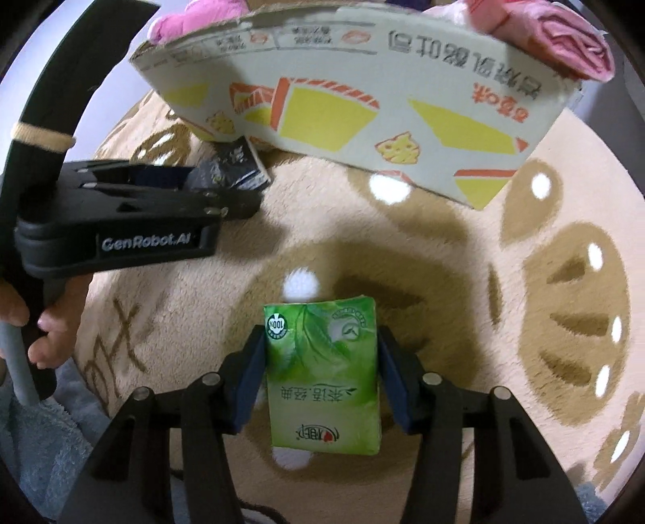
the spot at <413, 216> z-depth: 139mm
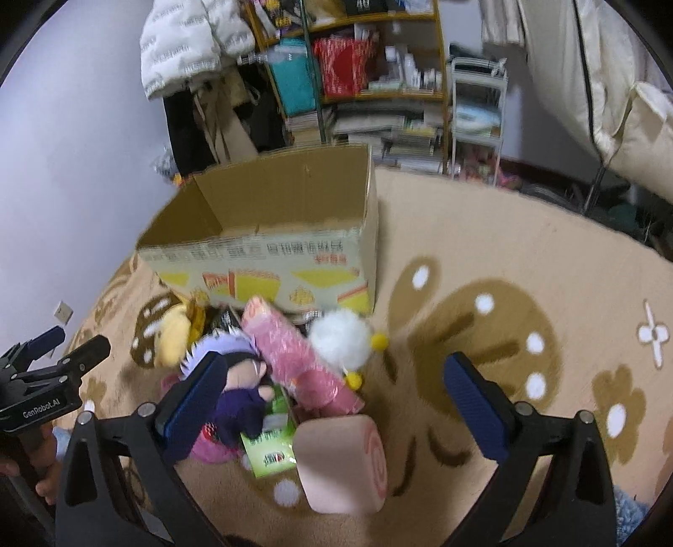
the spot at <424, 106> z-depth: 808mm
